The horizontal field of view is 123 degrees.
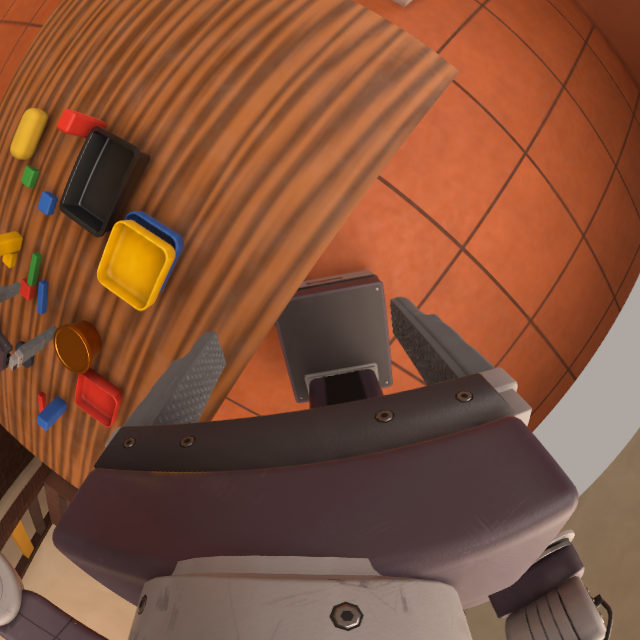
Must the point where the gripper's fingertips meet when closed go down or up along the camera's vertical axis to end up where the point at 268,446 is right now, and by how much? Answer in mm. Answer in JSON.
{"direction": "down", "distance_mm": 21}

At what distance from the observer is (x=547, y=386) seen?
4.953ft

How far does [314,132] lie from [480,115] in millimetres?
1175

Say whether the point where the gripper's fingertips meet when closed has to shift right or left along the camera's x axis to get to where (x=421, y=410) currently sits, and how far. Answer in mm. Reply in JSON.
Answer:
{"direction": "right", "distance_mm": 34}

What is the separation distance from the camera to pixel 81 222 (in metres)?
0.32

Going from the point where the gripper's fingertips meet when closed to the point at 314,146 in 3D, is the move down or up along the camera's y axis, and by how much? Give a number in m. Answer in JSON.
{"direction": "up", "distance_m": 0.238}

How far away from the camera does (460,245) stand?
3.911 ft

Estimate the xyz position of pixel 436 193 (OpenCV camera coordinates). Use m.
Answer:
(0.490, -0.533, 1.111)

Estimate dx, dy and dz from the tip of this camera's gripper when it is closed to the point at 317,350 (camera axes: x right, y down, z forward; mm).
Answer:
(1, 102, 885)

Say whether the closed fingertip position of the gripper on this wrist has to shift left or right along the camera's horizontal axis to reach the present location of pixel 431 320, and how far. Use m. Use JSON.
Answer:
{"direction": "right", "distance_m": 0.063}

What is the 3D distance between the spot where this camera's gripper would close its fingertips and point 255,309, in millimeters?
255

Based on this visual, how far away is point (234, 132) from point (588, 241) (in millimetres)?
1883

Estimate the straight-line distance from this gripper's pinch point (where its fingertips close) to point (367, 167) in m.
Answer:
0.29

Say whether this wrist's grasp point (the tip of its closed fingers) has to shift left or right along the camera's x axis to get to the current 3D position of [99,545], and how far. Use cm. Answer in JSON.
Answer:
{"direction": "left", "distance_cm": 3.4}

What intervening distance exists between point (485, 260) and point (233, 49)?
129.3 centimetres

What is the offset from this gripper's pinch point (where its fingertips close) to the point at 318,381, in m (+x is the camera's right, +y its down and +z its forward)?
(0.004, 0.215, 0.879)

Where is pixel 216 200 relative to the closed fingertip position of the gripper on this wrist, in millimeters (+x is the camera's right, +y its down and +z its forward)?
(-132, -171, 183)

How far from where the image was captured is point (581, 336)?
4.585 feet

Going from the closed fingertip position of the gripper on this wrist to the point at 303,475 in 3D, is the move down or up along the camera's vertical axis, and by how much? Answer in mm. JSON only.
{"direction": "down", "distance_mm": 23}

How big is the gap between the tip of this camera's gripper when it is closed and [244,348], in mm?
284
